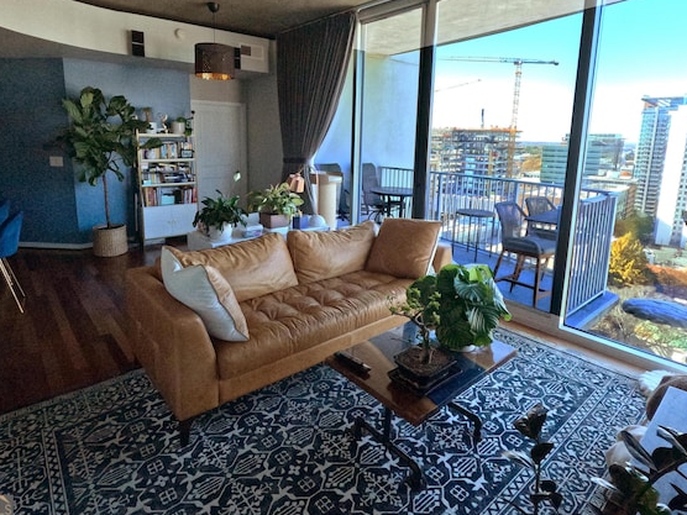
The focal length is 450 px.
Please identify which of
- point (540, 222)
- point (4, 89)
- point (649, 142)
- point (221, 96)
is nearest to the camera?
point (649, 142)

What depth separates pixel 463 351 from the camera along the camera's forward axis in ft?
7.42

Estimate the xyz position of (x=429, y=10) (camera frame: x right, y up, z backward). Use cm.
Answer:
(78, 225, -410)

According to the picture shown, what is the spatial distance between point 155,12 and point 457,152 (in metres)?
3.72

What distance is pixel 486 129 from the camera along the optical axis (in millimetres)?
4215

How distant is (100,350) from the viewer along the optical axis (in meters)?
3.06

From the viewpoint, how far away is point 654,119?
299 centimetres

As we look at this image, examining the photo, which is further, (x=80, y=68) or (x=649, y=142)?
(x=80, y=68)

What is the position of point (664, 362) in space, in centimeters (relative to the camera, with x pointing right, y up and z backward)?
(212, -70, -303)

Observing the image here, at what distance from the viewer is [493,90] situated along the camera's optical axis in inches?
159

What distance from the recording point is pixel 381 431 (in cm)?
227

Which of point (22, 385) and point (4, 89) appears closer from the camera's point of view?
point (22, 385)

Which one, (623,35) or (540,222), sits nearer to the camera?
(623,35)

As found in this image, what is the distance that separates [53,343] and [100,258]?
8.17ft

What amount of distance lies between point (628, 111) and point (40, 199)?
626cm

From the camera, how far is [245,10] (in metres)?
4.80

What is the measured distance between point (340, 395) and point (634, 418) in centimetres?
159

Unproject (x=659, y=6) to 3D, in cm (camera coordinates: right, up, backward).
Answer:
(201, 160, -291)

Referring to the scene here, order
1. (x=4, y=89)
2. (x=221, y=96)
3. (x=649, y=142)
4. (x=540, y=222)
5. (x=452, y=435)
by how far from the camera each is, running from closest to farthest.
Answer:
(x=452, y=435) < (x=649, y=142) < (x=540, y=222) < (x=4, y=89) < (x=221, y=96)

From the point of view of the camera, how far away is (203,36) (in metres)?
5.48

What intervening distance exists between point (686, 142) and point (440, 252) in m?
1.68

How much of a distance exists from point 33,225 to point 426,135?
4.98 metres

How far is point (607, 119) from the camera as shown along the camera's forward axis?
10.5 ft
